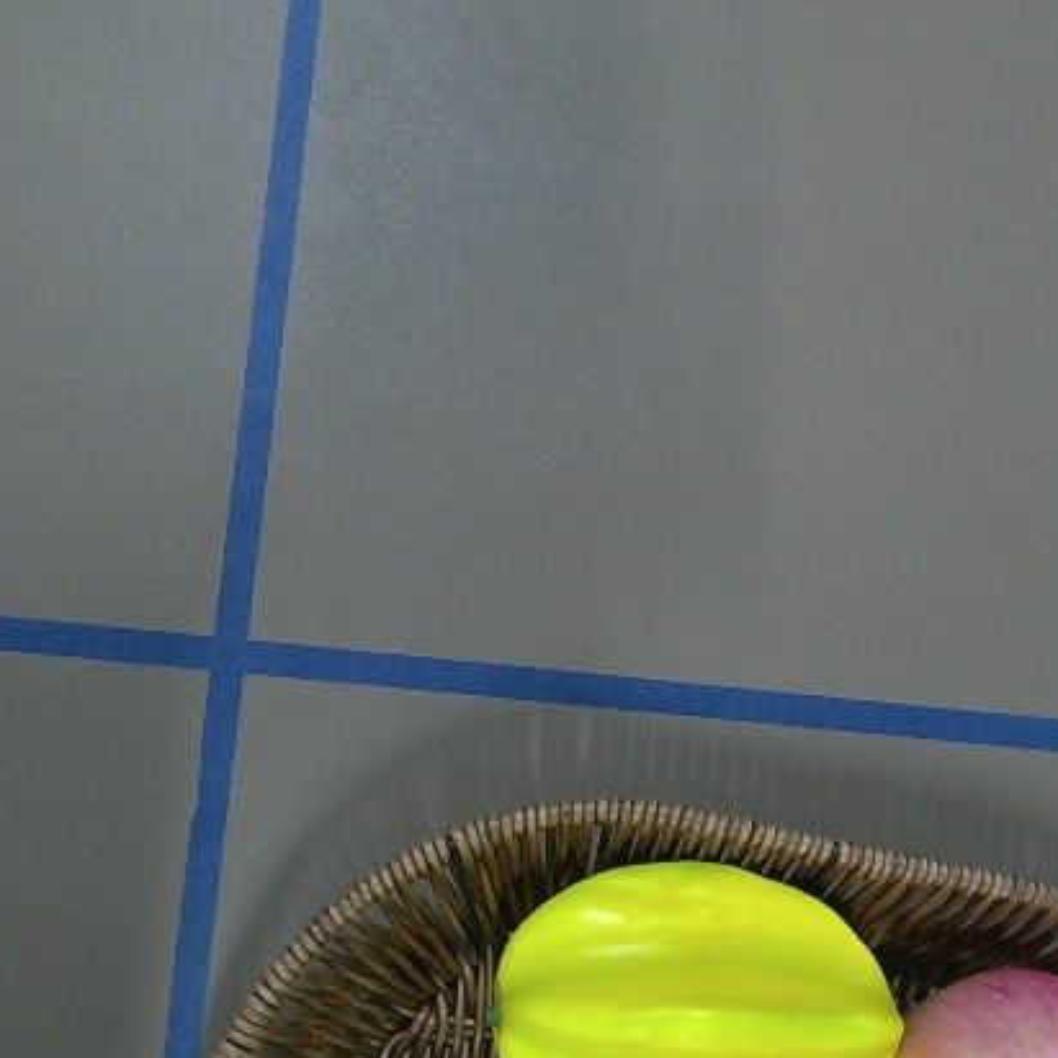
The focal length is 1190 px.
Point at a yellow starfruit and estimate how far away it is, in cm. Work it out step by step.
Position in the image: (693, 1015)
Opposite edges: (494, 983), (898, 1050)
Apparent span = sqrt((898 - 494)^2 + (1050 - 983)^2) = 410 px
Actual span ≈ 10.0 cm
Depth = focal length * actual span / apparent span = 1190 * 10.0 / 410 = 29.0 cm
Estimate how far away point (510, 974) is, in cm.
30.0
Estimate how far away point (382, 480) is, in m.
0.358
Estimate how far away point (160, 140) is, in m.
0.362
